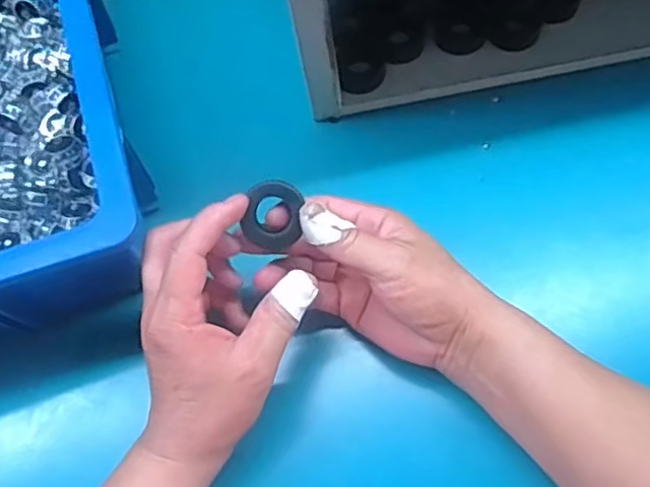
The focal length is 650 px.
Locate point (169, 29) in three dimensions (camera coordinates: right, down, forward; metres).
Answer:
(-0.127, -0.174, 0.529)

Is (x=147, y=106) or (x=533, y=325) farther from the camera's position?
(x=147, y=106)

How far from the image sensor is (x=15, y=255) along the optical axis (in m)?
0.33

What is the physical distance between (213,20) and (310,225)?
0.27 metres

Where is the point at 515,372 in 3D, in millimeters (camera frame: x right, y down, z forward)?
(101, 69, 345)

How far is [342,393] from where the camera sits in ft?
1.36

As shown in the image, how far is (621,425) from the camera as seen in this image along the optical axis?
1.055ft

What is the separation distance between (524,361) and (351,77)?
23.7 centimetres

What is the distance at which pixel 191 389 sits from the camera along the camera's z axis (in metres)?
0.33

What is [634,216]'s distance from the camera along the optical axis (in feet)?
1.43

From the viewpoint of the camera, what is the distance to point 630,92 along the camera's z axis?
1.528ft

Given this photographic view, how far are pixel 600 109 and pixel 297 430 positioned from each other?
1.007 feet

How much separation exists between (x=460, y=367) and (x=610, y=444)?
8.3 centimetres

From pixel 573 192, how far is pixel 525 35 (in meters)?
0.12

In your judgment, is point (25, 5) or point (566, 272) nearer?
point (566, 272)

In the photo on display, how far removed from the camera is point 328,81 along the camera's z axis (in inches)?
17.05

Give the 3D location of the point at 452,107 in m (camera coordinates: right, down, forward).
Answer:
(0.092, -0.099, 0.472)

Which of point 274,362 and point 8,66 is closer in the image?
point 274,362

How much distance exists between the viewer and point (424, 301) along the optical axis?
347 millimetres

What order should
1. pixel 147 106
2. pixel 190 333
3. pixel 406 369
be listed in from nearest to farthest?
pixel 190 333 < pixel 406 369 < pixel 147 106

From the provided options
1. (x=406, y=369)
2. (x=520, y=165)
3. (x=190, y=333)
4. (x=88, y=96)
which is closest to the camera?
(x=190, y=333)

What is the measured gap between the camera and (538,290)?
41.9 cm

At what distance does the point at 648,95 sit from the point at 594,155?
6.4 cm
